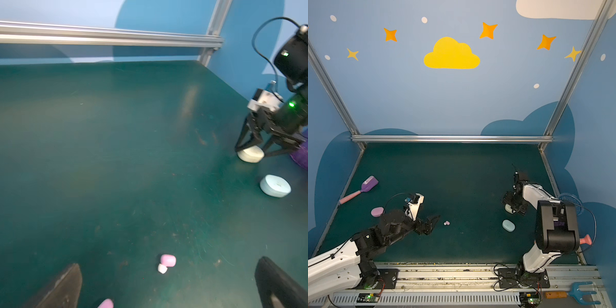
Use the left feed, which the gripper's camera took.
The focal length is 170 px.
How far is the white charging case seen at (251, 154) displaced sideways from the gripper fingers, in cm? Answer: right 21.1 centimeters
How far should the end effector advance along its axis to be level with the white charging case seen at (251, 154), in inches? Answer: 12.6 inches
